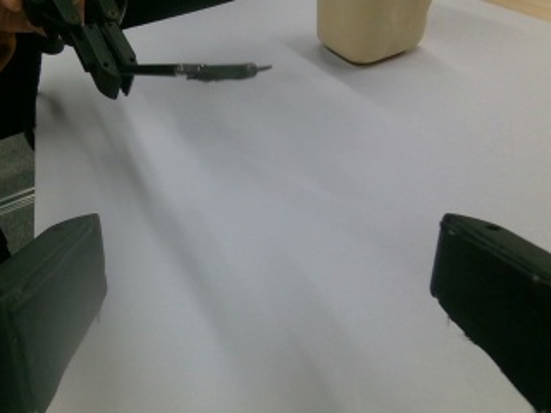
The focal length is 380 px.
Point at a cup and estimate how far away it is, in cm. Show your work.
Position in the image: (371, 26)
Edges: (317, 32), (424, 32)
Size in pixels = 424 - 317 = 107 px
True size ≈ 9.8 cm
Depth = focal length * true size / size in pixels = 380 * 9.8 / 107 = 34.8 cm
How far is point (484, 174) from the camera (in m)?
0.240
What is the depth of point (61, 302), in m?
0.071
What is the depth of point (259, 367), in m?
0.177
